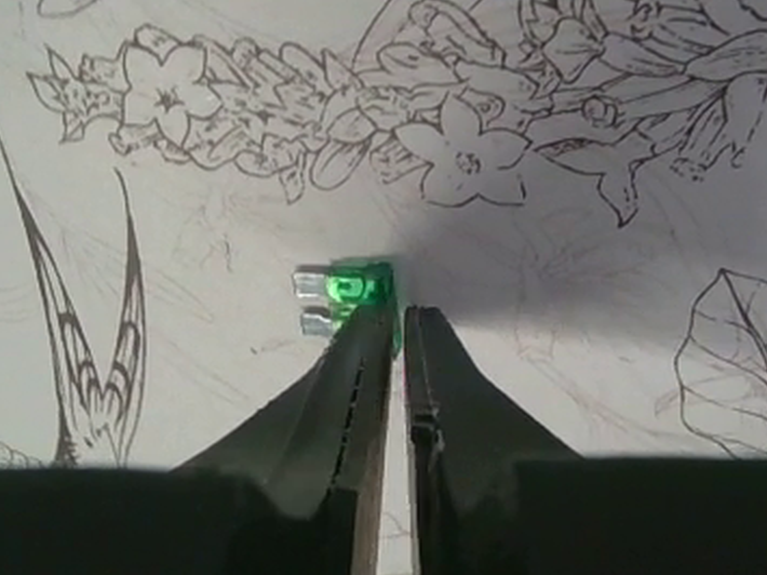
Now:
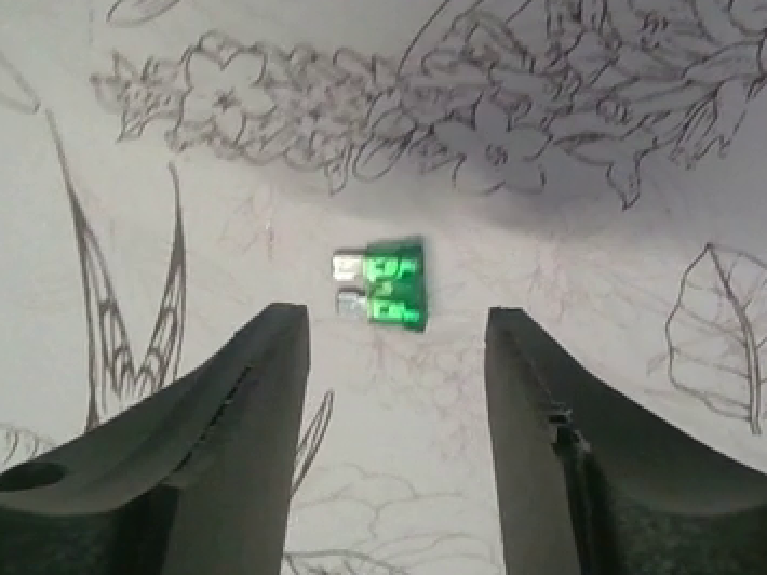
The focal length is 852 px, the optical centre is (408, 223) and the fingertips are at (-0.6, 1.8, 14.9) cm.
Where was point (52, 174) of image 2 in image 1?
out of view
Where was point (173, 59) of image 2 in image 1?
[110, 55]
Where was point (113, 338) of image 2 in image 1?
[76, 351]
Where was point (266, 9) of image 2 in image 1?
out of view
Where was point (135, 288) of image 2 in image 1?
[93, 300]
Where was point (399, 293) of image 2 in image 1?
[367, 316]
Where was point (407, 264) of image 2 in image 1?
[371, 284]
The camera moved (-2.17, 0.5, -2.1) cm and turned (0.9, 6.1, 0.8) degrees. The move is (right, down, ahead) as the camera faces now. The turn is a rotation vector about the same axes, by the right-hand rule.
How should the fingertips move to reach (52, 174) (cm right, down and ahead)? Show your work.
Same point in image 1: out of view, so can't triangulate
Depth ~ 17.2 cm
Right of the camera = (x - centre x) * depth / focal length = (52 - 408) * 17.2 / 852 = -7.2 cm
Down from the camera = (y - centre y) * depth / focal length = (174 - 223) * 17.2 / 852 = -1.0 cm
From the fingertips = (right, down, depth) - fingertips = (-7.2, -1.0, 17.2) - (-0.6, 1.8, 14.9) = (-6.6, -2.8, 2.3) cm
Between the fingers? no
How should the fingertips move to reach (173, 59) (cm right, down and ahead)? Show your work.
Same point in image 1: (110, 55)
Lens distortion: small
Corrected for the turn = (110, 55) rotated by (-0.9, -6.1, -0.8) degrees = (3, 67)
Shift in x = 3 - 173 = -170 px
Pixels from centre = 3 - 408 = -405 px
Depth = (focal length * move right - pixels from centre * move ahead) / shift = (852 * (-2.17) - (-405) * (-2.1)) / (-170) = (-1848.84 - 850.5) / (-170) = -2699.34 / (-170) = 15.9 cm
Right of the camera = (x - centre x) * depth / focal length = (173 - 408) * 15.9 / 852 = -4.4 cm
Down from the camera = (y - centre y) * depth / focal length = (59 - 223) * 15.9 / 852 = -3.1 cm
From the fingertips = (right, down, depth) - fingertips = (-4.4, -3.1, 15.9) - (-0.6, 1.8, 14.9) = (-3.8, -4.9, 1.0) cm
Between the fingers? no
